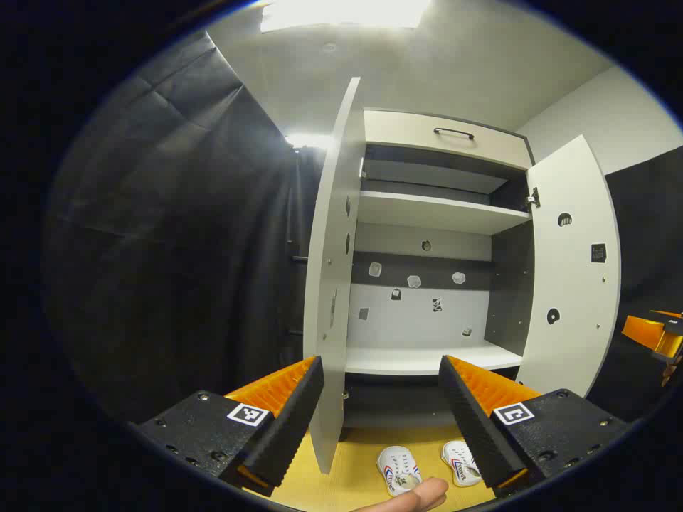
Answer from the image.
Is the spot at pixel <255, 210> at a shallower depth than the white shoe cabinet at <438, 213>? no
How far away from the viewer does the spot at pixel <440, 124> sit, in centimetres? 47.6 cm
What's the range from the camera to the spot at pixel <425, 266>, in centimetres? 68.6 cm
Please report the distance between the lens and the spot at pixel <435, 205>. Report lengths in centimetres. 49.3 cm
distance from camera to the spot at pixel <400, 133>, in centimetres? 48.9 cm
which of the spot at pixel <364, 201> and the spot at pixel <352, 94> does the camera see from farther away the spot at pixel <364, 201>
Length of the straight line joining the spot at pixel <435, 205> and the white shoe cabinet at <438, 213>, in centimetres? 6.4 cm
